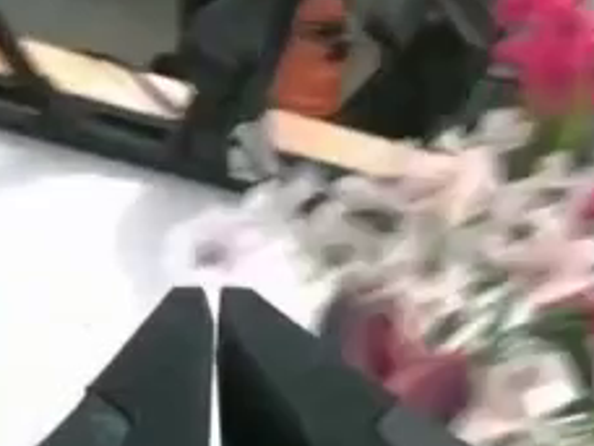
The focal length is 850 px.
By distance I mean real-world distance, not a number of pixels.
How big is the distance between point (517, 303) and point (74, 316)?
35.7 centimetres

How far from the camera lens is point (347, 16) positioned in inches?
92.15

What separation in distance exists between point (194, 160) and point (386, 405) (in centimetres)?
75.6

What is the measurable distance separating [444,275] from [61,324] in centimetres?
32.9

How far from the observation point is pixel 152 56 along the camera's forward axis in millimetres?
2714

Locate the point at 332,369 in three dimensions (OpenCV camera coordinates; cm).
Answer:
(0.3, 1.4, 8.2)

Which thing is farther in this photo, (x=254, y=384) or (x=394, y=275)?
(x=394, y=275)

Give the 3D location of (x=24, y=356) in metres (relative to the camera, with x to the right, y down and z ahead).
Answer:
(-0.195, 0.096, 0.586)

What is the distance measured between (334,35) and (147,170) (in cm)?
159.2

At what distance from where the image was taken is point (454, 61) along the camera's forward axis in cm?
246.1

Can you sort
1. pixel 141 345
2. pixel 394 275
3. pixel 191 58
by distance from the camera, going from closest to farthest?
pixel 141 345 → pixel 394 275 → pixel 191 58

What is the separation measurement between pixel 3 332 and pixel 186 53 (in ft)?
1.010

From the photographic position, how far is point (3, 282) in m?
0.627

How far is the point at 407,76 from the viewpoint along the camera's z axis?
2.679 meters

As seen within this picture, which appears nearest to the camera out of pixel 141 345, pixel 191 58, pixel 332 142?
pixel 141 345

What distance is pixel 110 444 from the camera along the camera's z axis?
0.063m

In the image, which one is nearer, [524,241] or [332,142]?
[524,241]

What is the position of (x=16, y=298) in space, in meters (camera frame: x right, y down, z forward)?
(-0.214, 0.059, 0.622)

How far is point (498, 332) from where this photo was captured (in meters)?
0.391

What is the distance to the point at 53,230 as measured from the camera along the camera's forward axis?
69.6 centimetres

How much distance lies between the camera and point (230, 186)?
839mm

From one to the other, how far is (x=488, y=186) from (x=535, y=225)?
0.091ft

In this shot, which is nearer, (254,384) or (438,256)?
(254,384)
